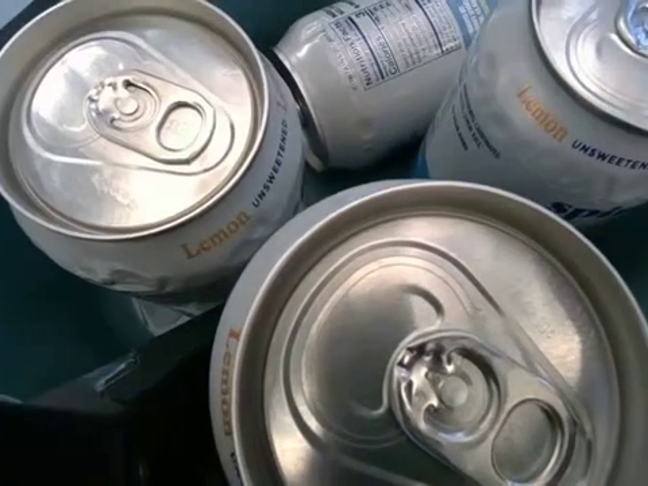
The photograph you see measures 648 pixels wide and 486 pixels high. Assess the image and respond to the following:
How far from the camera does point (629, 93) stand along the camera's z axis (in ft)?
0.279

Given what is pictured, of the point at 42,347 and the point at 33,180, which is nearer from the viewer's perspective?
the point at 33,180

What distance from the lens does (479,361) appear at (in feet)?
0.212

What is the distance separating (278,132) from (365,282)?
0.040 metres

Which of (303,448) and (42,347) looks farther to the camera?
(42,347)

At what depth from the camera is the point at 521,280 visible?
7.2cm

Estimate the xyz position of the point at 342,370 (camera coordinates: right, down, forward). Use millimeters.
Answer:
(3, 20, 67)

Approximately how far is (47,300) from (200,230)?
3.30 inches

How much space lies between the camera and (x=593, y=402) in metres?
0.068

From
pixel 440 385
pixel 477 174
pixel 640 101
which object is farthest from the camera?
pixel 477 174

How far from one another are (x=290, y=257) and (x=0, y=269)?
109mm

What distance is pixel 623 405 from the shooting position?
0.225ft

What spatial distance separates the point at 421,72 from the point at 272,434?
0.129m

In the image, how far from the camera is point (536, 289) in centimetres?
7.2

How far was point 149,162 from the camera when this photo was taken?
0.081 metres

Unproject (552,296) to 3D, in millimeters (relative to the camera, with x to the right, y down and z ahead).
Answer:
(38, 9, 72)

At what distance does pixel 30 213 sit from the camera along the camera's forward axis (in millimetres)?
78

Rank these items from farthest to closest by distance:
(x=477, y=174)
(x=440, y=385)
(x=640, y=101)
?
(x=477, y=174) → (x=640, y=101) → (x=440, y=385)

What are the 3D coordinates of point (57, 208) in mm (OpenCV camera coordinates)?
(-49, -6, 80)

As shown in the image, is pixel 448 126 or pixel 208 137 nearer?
pixel 208 137

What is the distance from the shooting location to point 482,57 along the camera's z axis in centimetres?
10.0

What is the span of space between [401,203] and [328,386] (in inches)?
1.23

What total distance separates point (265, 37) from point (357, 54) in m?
0.080
